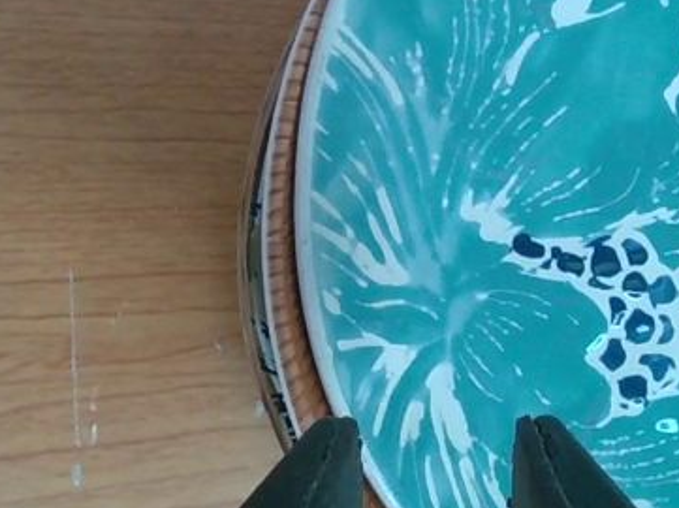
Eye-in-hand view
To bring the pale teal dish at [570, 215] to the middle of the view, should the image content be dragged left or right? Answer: left
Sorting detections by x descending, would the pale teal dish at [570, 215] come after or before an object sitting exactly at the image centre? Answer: before
